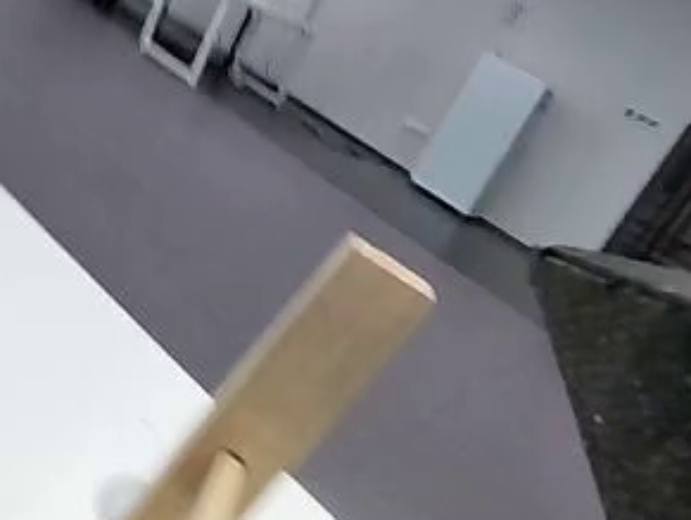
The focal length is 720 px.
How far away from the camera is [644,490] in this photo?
0.283ft

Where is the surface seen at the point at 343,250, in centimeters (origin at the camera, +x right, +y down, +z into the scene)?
(-0.1, -0.3, 22.5)

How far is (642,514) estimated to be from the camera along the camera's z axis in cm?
8.7

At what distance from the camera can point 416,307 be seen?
9.10 inches

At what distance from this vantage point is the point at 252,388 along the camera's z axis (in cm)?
23.6

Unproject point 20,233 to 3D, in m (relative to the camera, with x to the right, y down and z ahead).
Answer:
(-0.272, -0.021, 0.571)

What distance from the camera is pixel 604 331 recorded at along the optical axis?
0.297ft

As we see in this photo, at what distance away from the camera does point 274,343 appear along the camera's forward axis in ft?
0.764

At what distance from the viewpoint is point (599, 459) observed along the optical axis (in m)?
0.093

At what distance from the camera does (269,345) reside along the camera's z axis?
0.234m

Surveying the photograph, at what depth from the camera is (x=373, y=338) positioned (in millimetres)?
233

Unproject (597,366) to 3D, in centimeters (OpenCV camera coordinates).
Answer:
(2.9, 1.2, 9.2)
